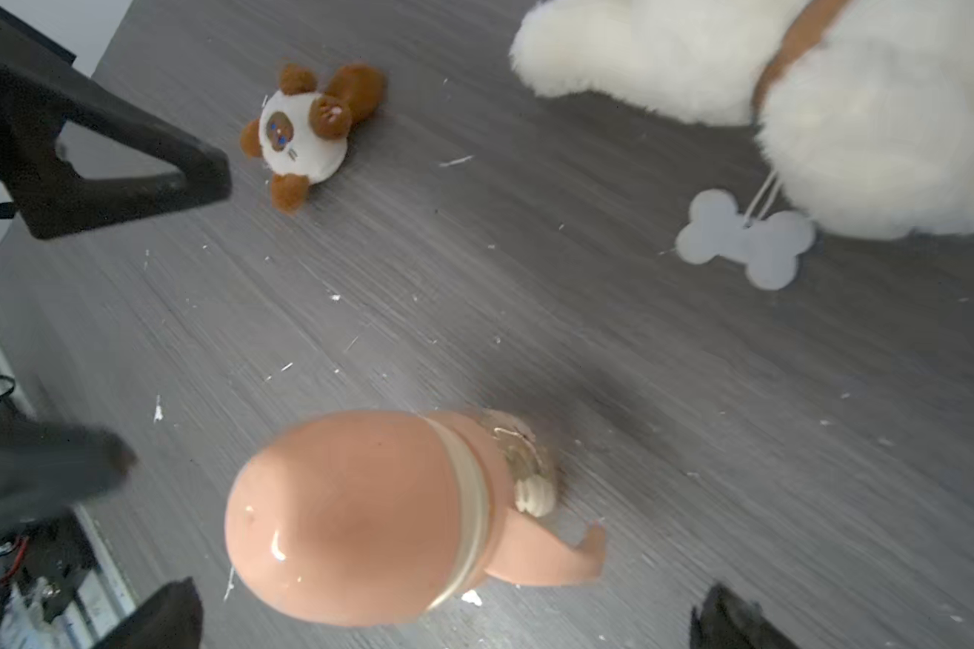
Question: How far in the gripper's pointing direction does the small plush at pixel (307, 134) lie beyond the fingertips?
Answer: Approximately 28.5 centimetres

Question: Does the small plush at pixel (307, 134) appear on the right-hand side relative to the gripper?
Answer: Nope

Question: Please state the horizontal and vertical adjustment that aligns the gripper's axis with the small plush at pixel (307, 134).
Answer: Left by 10.5 centimetres / up by 4.5 centimetres

